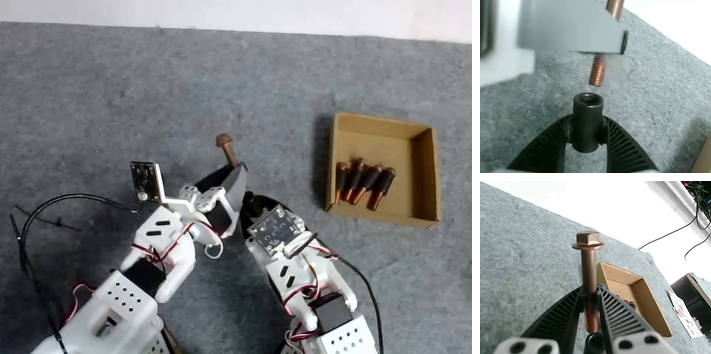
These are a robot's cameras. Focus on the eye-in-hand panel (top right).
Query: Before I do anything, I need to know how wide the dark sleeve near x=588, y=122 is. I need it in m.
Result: approx. 0.021 meters
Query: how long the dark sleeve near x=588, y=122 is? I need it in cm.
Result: approx. 3.8 centimeters
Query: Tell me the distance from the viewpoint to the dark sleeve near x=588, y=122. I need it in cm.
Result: approx. 10.7 centimeters
